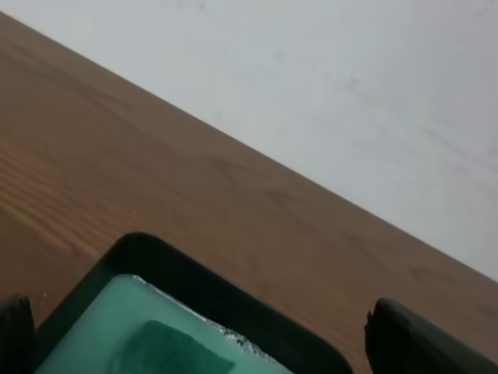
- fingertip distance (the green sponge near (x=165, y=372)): 0.166 metres
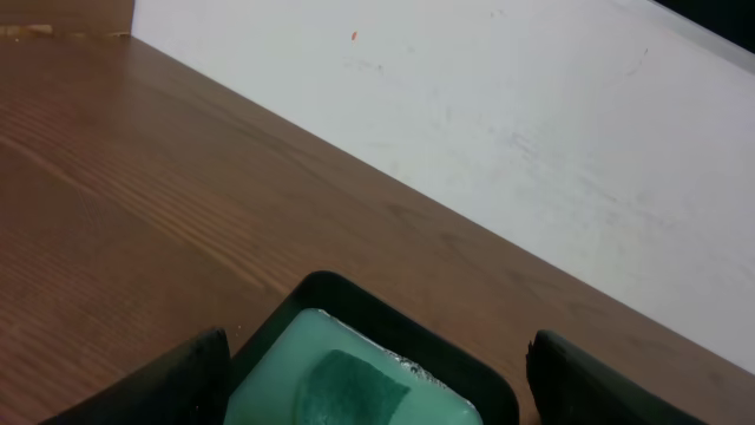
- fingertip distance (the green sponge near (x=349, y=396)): 0.166 metres
